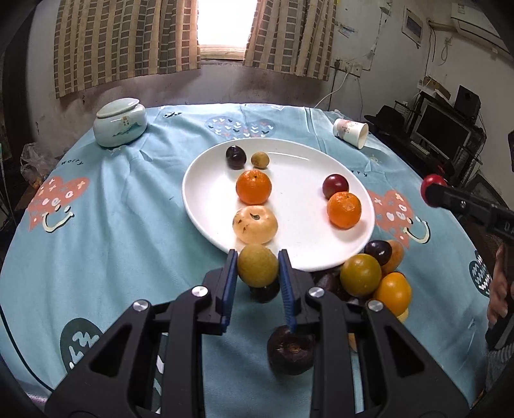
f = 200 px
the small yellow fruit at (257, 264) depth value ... 4.1 in
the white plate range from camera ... 12.8 in
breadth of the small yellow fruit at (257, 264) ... 0.9 in
